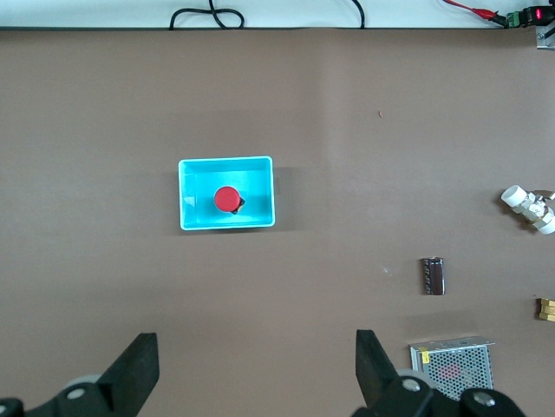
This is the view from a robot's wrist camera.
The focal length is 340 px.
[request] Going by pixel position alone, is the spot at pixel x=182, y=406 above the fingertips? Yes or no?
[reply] No
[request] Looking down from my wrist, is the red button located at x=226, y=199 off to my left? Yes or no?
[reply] Yes
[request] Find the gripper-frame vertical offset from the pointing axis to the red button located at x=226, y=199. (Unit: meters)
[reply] Up: 0.051 m
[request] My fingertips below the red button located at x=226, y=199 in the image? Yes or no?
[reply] Yes
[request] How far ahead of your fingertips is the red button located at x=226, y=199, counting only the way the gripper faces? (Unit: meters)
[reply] 0.351 m
